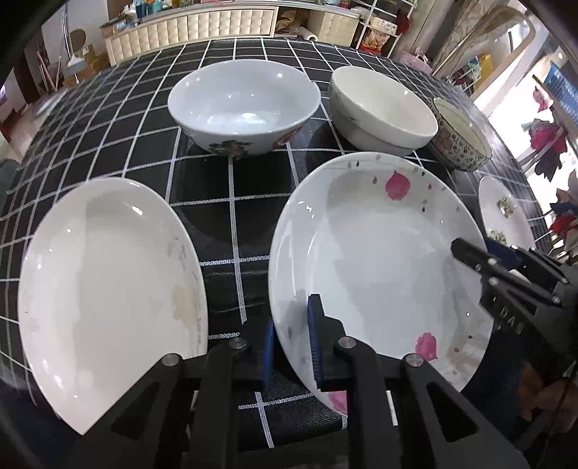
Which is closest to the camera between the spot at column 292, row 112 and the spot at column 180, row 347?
The spot at column 180, row 347.

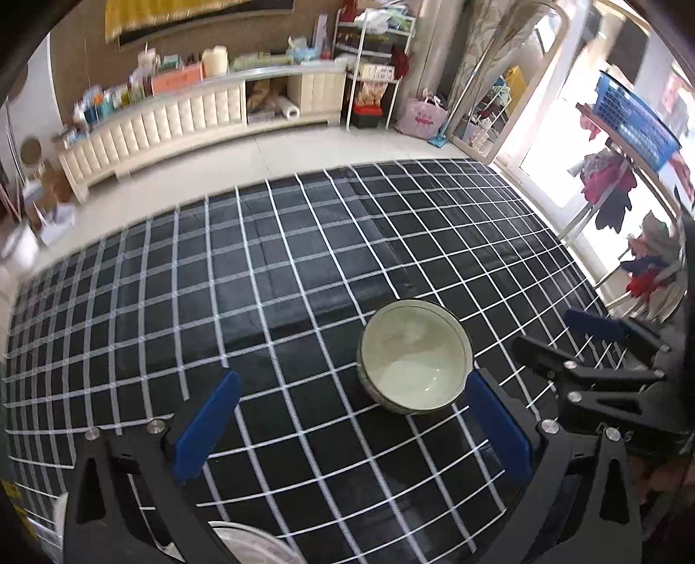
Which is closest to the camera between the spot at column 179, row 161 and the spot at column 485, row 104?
The spot at column 179, row 161.

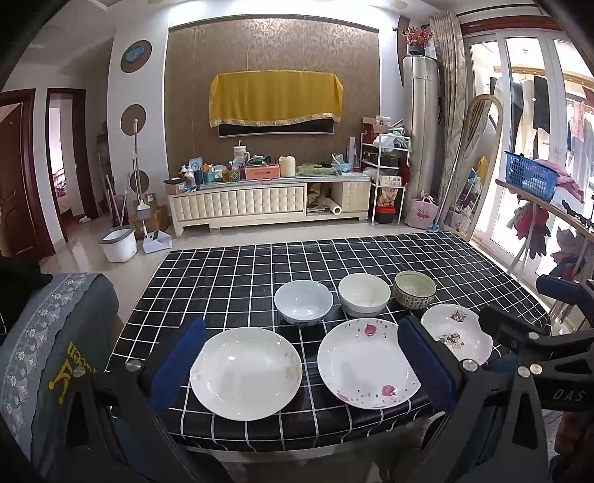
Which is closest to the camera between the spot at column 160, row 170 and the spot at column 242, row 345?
The spot at column 242, row 345.

